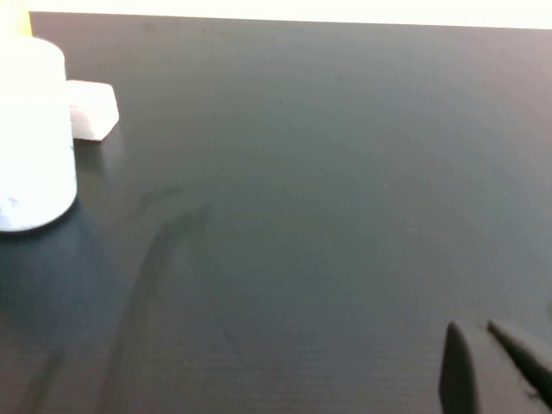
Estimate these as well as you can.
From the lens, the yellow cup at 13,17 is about 32.0 cm away.
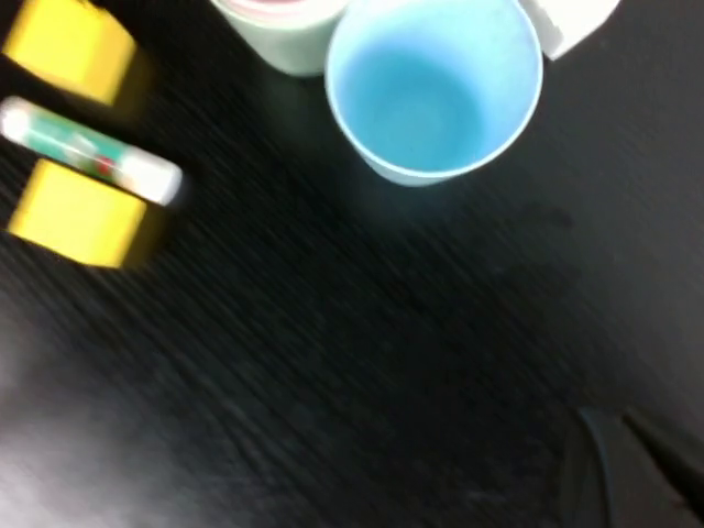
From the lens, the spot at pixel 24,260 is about 32.2 cm away.
